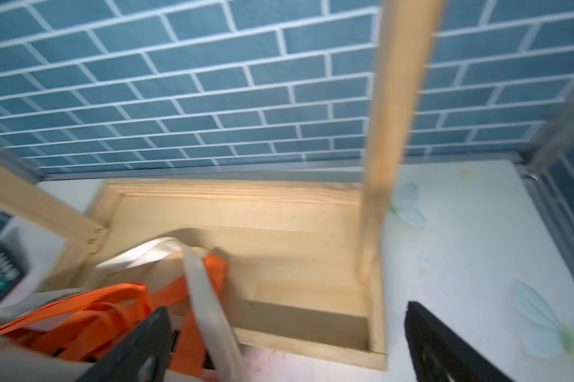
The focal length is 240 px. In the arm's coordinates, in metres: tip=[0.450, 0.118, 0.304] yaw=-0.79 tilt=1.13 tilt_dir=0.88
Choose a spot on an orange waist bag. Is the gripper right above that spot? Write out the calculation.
Orange waist bag: at (101, 319)
Going straight down, the gripper lands at: (321, 354)
Gap right in the picture ~ -0.278 m
Gap up in the picture ~ 0.032 m
Picture right, in the arm's axes = (cos(yaw), sin(yaw)) = (cos(-0.79), sin(-0.79)) = (0.704, -0.710)
Picture up, in the arm's axes = (-sin(yaw), cos(yaw)) = (0.710, 0.704)
Move = gap right * picture right + gap up * picture up = -0.278 * (0.704, -0.710) + 0.032 * (0.710, 0.704) = (-0.173, 0.220) m
Target = tip + move = (0.450, 0.118) + (-0.173, 0.220) = (0.277, 0.338) m
Distance to move = sqrt((-0.173)**2 + 0.220**2) = 0.280 m
Lined up (within 0.02 m)? 0.280 >= 0.02, so no
